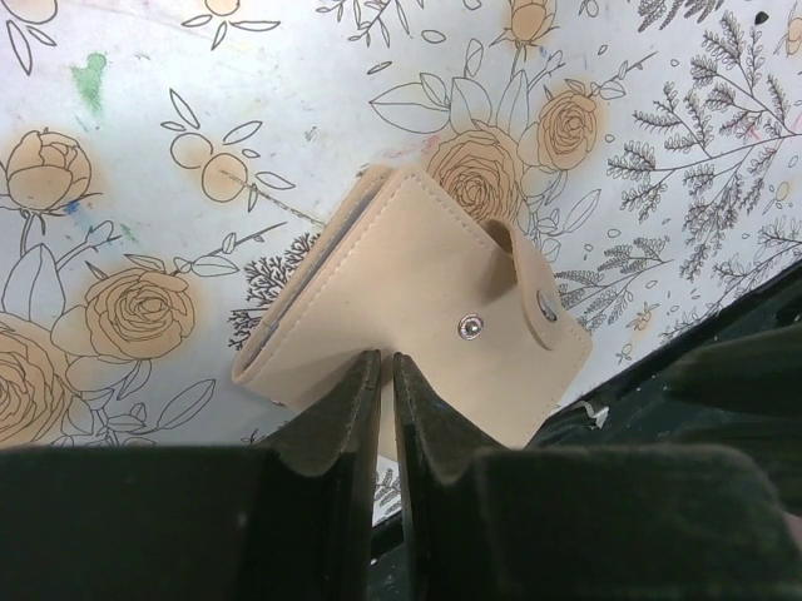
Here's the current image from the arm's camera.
The remaining forward travel before the fingers are even with the card holder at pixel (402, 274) is 0.7 in.
The horizontal offset in the image from the tool tip to the card holder is 0.2 in right.
